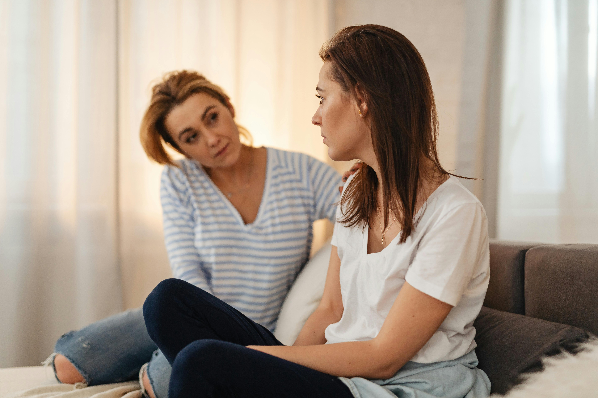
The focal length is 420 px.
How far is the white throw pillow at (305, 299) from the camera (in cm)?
130.1
